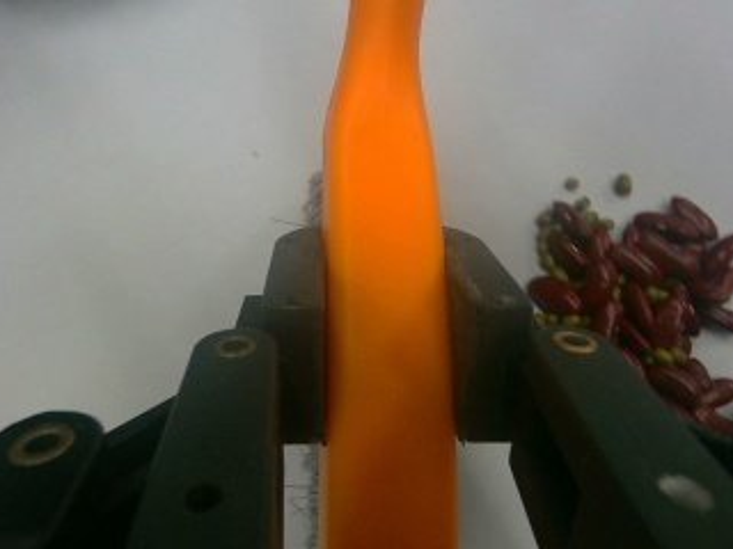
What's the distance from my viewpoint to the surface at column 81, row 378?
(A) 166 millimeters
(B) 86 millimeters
A

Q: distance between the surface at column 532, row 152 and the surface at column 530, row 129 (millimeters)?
9 millimeters.

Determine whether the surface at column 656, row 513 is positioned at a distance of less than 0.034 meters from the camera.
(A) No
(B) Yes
A

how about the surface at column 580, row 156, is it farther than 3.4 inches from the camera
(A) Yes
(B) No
A

